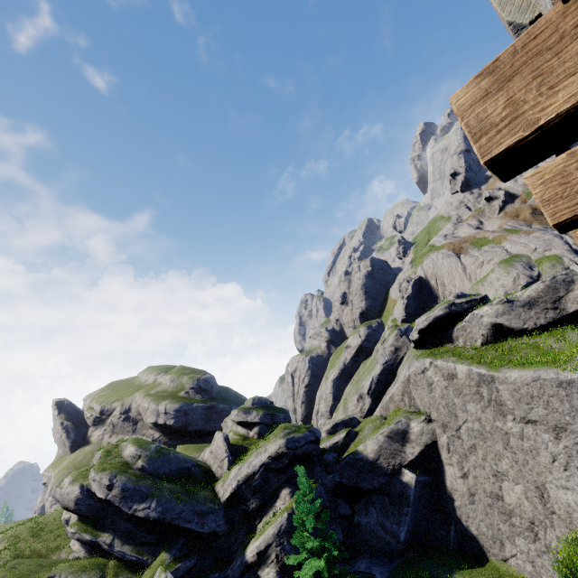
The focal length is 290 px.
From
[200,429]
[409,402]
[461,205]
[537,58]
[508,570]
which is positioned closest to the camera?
[537,58]

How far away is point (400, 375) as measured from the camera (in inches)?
1500

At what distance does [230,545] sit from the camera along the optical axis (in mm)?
29578

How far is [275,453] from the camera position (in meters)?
29.1

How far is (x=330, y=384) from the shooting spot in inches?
2509

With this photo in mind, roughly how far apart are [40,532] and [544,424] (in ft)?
175

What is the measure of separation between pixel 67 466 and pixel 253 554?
46.2 metres

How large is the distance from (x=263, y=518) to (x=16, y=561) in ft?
80.5

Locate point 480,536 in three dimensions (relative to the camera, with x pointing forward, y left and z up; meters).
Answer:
(26.58, -17.65, -22.72)

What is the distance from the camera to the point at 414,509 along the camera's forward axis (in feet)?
97.3

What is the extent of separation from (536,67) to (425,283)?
63.7 meters

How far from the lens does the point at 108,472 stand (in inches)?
1169

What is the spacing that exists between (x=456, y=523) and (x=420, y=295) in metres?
38.4

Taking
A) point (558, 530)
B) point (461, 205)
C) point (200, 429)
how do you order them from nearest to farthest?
point (558, 530)
point (200, 429)
point (461, 205)

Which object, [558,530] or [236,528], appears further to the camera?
[236,528]

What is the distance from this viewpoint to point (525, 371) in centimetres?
2247

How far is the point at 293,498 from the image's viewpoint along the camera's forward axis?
91.2 feet

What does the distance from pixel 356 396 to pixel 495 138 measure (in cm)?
4816

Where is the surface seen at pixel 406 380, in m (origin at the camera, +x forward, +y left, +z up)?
(34.78, -14.18, -11.03)

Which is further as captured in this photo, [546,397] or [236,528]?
[236,528]

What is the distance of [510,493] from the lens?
24.1 m

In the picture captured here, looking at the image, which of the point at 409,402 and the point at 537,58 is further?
the point at 409,402

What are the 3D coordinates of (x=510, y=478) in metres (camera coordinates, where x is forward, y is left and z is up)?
(23.61, -18.11, -15.46)
